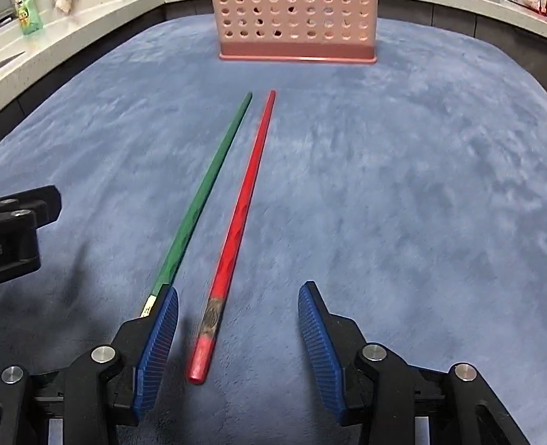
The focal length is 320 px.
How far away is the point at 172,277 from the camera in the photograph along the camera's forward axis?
0.504ft

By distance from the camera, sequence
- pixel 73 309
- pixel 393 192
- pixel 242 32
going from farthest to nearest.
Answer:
pixel 242 32 → pixel 393 192 → pixel 73 309

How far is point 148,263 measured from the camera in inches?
6.36

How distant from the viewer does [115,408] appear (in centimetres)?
6.0

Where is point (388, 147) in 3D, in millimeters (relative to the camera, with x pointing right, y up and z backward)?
(84, 53, -217)

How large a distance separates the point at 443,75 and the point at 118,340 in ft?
1.27

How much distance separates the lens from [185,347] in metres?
0.13

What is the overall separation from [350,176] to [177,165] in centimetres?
11.7

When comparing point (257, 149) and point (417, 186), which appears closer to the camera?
point (417, 186)

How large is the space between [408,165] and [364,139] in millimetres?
40

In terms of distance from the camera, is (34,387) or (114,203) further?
(114,203)

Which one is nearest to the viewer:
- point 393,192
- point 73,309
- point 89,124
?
point 73,309

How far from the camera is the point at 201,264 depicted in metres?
0.16

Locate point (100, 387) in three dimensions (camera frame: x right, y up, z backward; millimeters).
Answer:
(-41, -41, -62)

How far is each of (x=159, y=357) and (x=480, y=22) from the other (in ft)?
2.91

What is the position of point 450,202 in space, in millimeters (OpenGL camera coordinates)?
(113, 11, -181)

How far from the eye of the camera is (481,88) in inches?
11.35

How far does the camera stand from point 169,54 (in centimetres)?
37.7

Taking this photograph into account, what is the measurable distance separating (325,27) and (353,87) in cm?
8.2

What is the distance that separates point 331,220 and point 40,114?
1.224ft

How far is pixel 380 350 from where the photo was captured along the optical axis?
8.2 centimetres

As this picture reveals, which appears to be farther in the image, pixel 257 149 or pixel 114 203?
pixel 257 149

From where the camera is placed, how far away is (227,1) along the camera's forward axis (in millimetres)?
287
